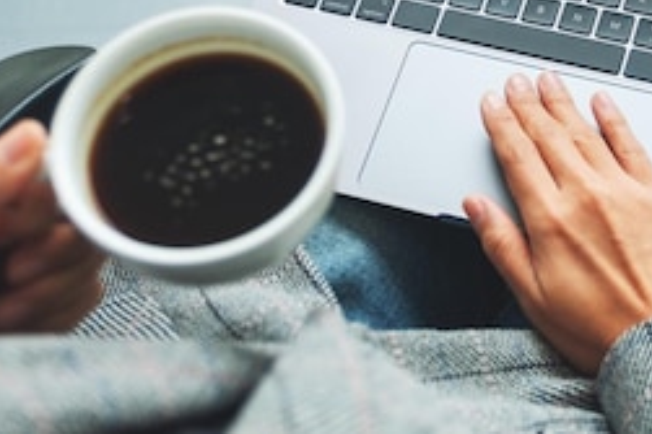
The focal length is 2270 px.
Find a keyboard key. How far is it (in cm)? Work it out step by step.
Pixel: (533, 42)
Edges: (440, 24), (622, 61)
Apparent span = √((622 − 440)² + (61 − 24)²) = 186 px
Real span ≈ 9.2 cm
Distance = focal length × real span / apparent span = 2270 × 9.2 / 186 = 112.3 cm
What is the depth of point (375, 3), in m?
1.130
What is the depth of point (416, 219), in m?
1.091
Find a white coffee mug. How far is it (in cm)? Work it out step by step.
Pixel: (198, 123)
Edges: (50, 178), (341, 102)
Apparent span = √((341 − 50)² + (178 − 102)²) = 301 px
Real span ≈ 11.6 cm
Distance = focal length × real span / apparent span = 2270 × 11.6 / 301 = 87.5 cm
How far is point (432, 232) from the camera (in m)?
1.092
